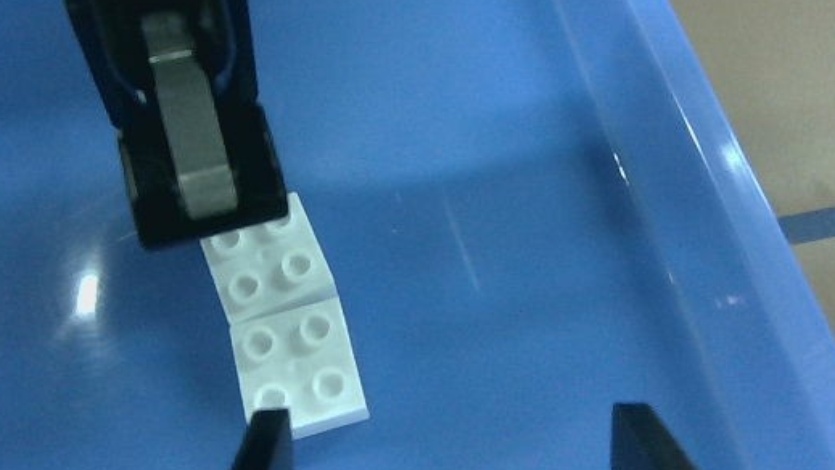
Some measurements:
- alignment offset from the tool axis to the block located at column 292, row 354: 4.1 cm to the left and 0.2 cm up.
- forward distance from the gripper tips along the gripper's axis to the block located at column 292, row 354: 4.7 cm.
